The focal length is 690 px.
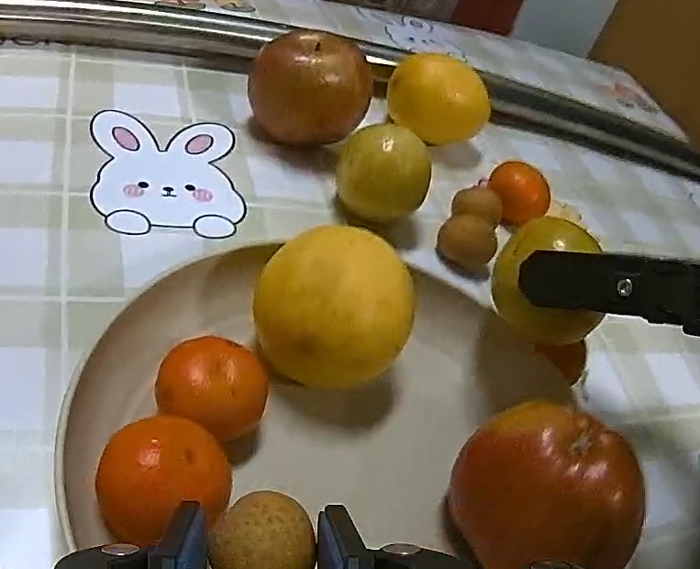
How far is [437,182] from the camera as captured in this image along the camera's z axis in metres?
0.391

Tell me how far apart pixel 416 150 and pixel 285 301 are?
0.435 feet

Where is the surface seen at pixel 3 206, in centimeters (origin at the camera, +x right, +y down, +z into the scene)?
(-14.4, -3.6, 26.2)

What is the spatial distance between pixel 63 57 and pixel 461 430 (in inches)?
11.57

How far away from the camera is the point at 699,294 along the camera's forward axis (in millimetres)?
194

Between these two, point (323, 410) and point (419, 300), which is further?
point (419, 300)

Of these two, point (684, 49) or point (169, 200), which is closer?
point (169, 200)

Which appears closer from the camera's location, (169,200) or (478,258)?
(169,200)

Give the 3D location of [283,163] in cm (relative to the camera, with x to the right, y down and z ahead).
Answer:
(-3.3, -6.2, 34.9)

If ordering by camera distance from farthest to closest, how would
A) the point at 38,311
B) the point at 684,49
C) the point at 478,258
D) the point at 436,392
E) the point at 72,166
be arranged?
the point at 684,49
the point at 478,258
the point at 72,166
the point at 436,392
the point at 38,311

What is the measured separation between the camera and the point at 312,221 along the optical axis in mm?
324

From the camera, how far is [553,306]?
0.720 feet

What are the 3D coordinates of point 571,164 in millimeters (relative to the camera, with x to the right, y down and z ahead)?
(160, -88, 474)

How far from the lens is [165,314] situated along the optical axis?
227 millimetres

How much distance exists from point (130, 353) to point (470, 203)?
0.654 feet

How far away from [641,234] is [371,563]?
397 mm

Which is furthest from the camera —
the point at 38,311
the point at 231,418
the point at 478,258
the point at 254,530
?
the point at 478,258

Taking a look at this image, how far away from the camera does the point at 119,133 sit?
1.057 ft

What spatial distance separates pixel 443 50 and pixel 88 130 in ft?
1.085

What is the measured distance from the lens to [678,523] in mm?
276

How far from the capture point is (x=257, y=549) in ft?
0.445

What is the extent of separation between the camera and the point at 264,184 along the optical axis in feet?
1.090

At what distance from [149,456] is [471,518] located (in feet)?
0.336
